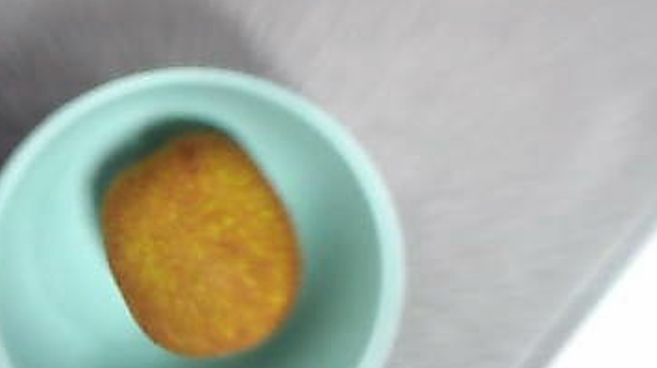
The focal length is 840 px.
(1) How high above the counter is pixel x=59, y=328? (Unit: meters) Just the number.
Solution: 0.018
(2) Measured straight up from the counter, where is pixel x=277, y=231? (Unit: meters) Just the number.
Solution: 0.033
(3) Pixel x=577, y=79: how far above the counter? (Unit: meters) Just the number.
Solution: 0.000
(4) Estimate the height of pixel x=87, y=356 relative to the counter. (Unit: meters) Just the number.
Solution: 0.017
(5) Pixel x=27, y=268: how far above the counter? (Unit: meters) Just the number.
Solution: 0.024
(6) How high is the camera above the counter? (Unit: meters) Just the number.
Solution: 0.282
